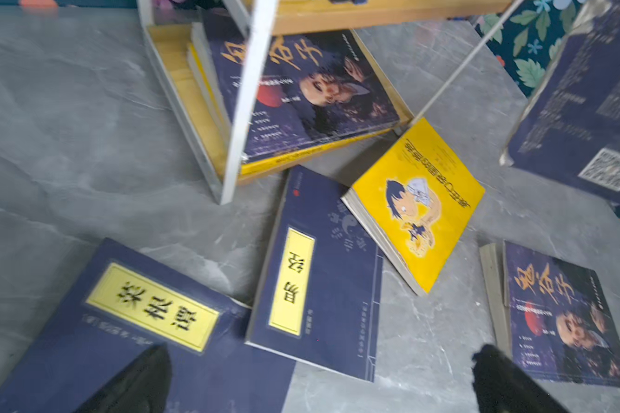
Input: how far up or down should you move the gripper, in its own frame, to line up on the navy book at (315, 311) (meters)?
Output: down by 0.141 meters
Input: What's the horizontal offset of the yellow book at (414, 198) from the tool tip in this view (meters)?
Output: right by 0.120 meters
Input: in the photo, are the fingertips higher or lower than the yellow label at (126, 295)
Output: lower
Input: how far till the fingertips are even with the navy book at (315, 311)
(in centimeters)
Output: 15.1 centimeters
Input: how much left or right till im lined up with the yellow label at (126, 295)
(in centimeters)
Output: left by 15.1 centimeters
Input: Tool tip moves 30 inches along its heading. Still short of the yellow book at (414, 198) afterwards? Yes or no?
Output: no
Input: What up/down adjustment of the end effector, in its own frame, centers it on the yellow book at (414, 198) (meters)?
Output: down by 0.105 meters
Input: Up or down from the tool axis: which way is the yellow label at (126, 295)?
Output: down
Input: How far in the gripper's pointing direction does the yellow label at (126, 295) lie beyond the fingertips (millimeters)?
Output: 121 millimeters
